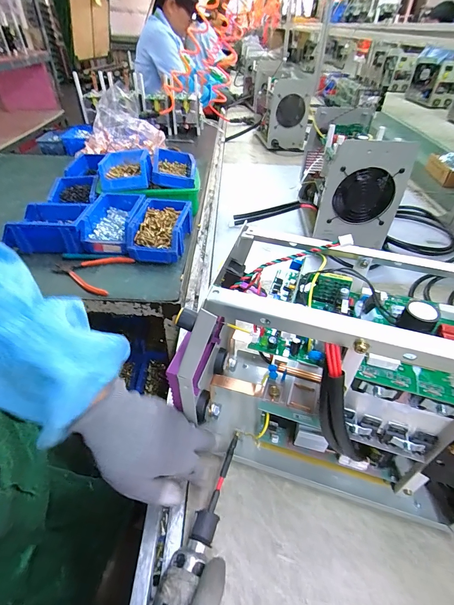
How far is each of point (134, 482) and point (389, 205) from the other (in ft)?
2.05

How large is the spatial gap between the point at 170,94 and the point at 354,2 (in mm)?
1060

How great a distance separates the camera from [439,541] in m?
0.32

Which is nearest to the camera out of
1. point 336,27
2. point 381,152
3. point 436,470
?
point 436,470

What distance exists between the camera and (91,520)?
501 millimetres

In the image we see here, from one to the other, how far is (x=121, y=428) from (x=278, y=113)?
4.318ft

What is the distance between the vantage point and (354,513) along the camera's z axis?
33.2 centimetres

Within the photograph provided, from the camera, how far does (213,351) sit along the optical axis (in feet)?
1.36

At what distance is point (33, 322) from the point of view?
9.16 inches

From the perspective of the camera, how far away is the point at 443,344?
0.656 ft

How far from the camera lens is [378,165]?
55.7 centimetres

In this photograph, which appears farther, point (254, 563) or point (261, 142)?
point (261, 142)

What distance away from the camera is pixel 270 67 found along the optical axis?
61.24 inches

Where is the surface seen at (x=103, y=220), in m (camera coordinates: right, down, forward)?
(-0.279, -0.186, 0.700)

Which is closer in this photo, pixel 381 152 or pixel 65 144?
pixel 381 152

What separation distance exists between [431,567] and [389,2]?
6.398 ft

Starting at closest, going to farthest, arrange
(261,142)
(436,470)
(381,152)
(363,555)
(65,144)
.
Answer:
(436,470) < (363,555) < (381,152) < (65,144) < (261,142)

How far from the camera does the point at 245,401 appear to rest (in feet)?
1.33

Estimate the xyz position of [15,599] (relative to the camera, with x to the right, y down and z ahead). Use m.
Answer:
(-0.243, 0.341, 0.358)

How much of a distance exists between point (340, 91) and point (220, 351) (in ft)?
6.90

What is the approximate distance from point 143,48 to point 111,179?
4.747ft

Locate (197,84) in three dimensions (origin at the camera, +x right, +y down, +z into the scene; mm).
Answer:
(-159, -1173, 1671)

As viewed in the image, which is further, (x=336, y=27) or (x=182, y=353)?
(x=336, y=27)
